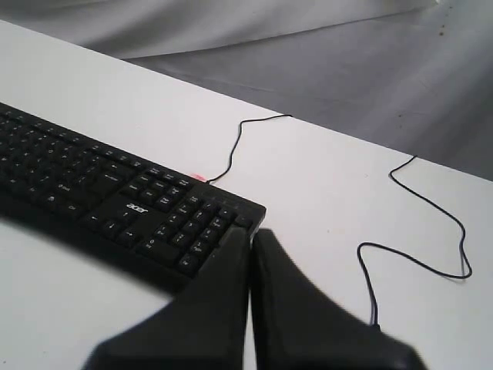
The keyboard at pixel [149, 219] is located 27 cm from the end effector's fingertips.
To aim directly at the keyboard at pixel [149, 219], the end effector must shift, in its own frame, down.
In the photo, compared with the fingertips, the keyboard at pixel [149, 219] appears higher.
